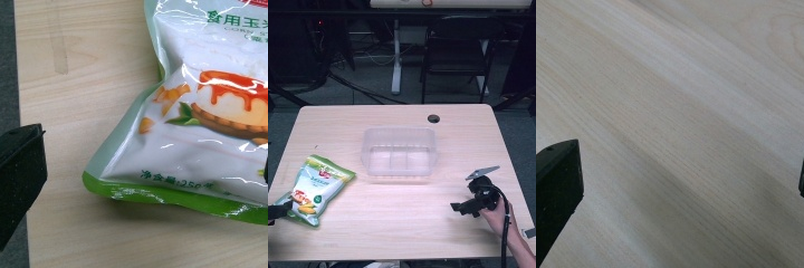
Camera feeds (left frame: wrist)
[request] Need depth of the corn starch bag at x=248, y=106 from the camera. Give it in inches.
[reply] Around 4.7 inches
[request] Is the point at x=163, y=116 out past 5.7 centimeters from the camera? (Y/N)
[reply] Y
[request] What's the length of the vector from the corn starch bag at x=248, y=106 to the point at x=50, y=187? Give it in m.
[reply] Around 0.124 meters
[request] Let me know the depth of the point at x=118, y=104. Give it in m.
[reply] Around 0.172 meters
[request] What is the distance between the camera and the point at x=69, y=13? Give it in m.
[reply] Around 0.198 meters
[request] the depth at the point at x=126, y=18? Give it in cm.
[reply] Around 19.8 centimeters
